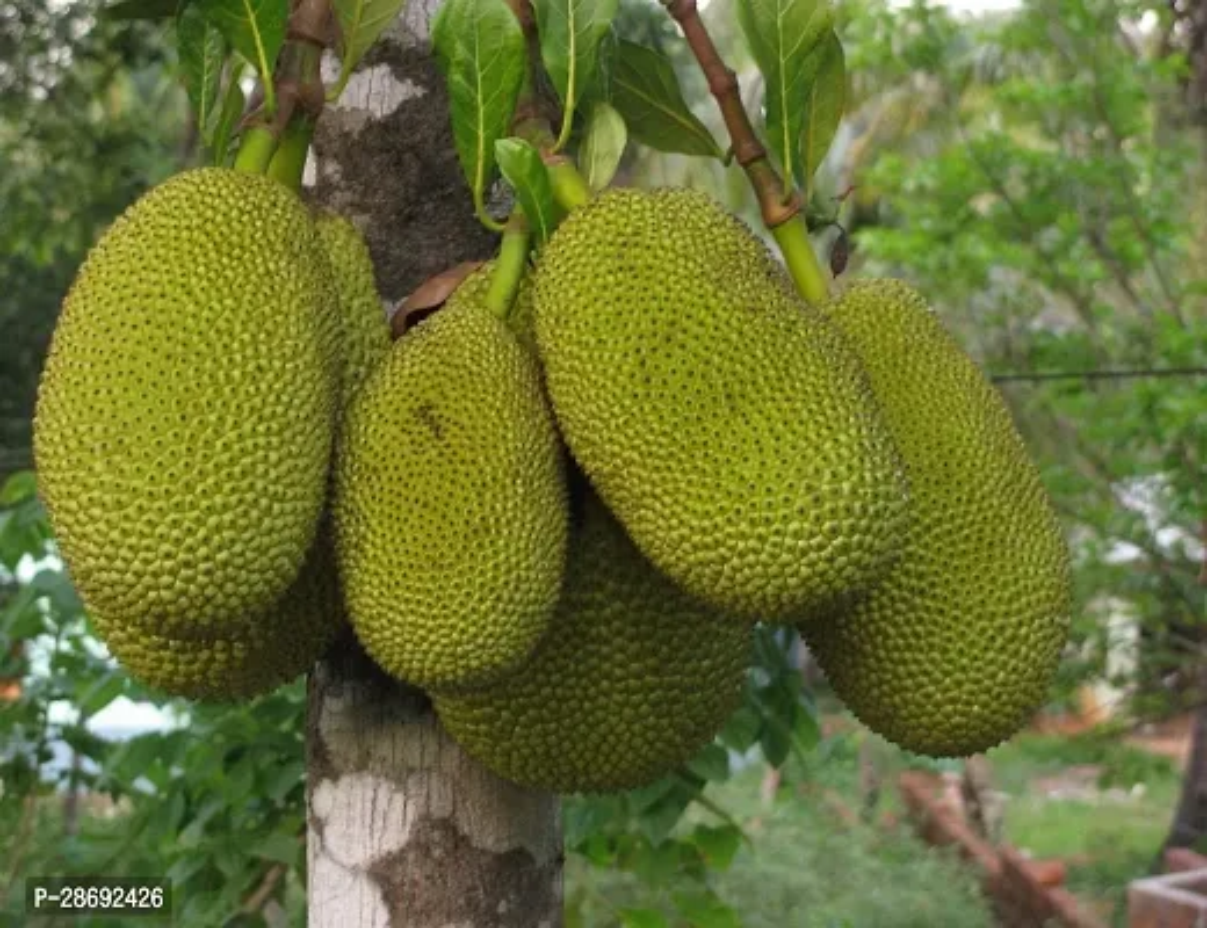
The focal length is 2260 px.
1. Test: the jackfruit at (955, 551) width greater than 0.4 metres? True or false?
false
2. is the sunlit leaf at (658, 103) thinner than 0.03 metres across
True or false?
false
3. Find the distance between the sunlit leaf at (658, 103) and the camera. I need it in meters. Round it. Number only.
1.8
4. Find which of the green leaf at (822, 105) and the fruit cluster at (544, 483) lies farther from the camera.
green leaf
5. 0.009 metres of clearance, enough for the jackfruit stem at (509, 265)? True or false?
false
